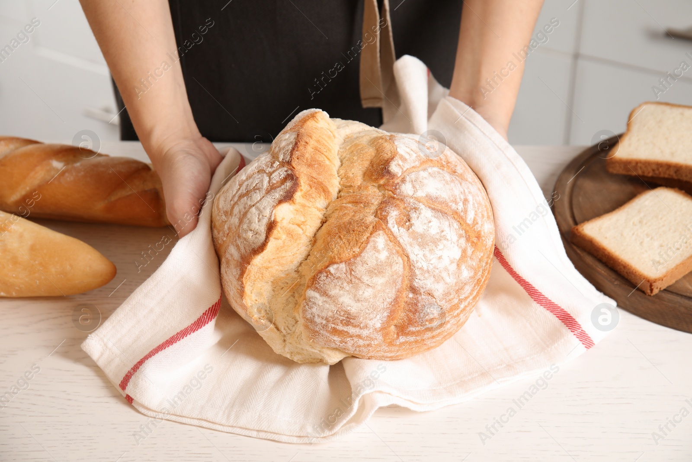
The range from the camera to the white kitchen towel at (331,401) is 60.9 cm.
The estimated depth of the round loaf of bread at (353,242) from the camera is 57.7 cm.
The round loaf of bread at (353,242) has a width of 24.8 cm.
